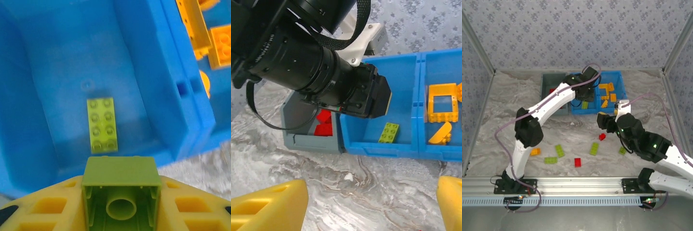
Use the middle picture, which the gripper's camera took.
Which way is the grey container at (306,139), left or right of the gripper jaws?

Left

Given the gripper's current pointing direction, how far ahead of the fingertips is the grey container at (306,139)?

30.5 cm

